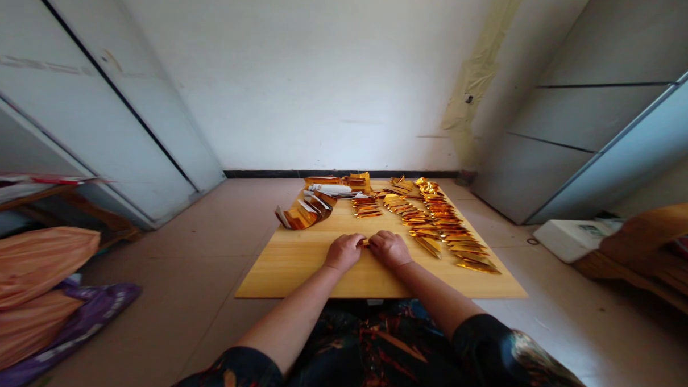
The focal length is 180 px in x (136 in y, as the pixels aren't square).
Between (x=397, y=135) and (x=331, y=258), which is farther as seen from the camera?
(x=397, y=135)

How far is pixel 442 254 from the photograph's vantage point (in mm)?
438

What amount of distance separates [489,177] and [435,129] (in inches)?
28.65

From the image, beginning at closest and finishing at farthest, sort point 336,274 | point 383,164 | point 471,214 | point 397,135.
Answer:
point 336,274, point 471,214, point 397,135, point 383,164

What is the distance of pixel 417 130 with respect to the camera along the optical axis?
5.024 ft

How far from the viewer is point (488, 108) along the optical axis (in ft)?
4.002

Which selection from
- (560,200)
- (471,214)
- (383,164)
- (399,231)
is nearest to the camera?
(399,231)

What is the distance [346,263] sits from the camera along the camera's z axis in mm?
400

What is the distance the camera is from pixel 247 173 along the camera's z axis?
6.347 ft

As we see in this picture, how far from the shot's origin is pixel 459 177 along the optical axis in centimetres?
177.0

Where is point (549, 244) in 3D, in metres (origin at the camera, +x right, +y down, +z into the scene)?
(1.247, 0.416, 0.960)

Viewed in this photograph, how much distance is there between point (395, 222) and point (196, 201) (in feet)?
5.962

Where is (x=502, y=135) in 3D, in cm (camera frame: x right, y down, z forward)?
(118.8, -58.0, 118.7)

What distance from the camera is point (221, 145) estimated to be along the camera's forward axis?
173.6 cm

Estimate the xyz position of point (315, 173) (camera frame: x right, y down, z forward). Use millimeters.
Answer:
(-278, -265, 1846)

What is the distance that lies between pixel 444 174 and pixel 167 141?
235.4 cm

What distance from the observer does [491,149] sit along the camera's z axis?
4.433ft

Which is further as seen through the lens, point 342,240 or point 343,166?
point 343,166

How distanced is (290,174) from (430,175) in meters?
1.468

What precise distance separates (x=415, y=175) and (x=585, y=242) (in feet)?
4.406

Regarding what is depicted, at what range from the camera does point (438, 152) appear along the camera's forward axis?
1.668 meters

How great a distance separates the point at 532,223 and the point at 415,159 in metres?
1.136

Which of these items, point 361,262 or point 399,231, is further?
point 399,231
